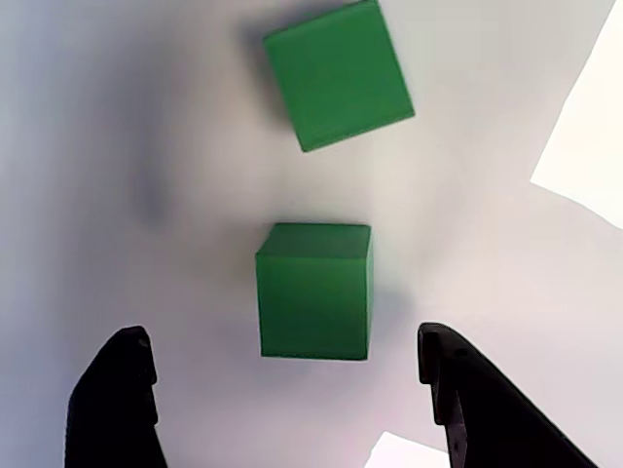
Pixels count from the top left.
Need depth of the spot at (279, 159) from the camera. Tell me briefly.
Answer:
Maybe 4.8 inches.
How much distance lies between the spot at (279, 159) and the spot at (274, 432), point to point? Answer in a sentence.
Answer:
The distance is about 3.0 inches.
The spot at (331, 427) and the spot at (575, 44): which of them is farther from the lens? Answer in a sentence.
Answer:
The farther one is the spot at (331, 427).
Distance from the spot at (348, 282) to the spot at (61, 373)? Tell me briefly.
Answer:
Straight line: 4.2 inches.
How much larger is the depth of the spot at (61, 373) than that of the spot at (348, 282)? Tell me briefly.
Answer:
1.5 inches more distance.
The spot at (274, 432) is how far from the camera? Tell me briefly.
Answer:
Approximately 5.5 inches.
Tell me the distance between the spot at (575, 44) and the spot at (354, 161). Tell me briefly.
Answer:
Best guess: 2.4 inches.
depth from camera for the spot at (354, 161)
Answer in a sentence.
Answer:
I'd estimate 4.7 inches.
